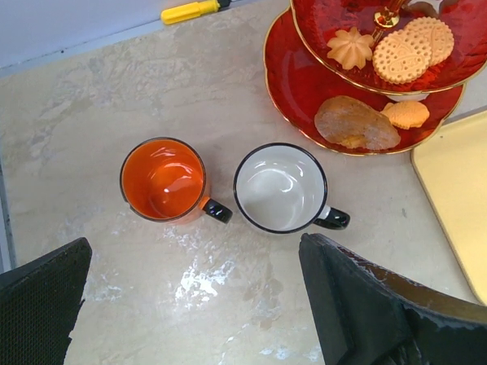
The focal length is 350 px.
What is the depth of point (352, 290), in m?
0.095
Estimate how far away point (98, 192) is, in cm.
44.6
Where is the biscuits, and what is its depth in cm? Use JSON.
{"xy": [401, 53], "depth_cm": 31.2}
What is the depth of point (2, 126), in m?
0.474
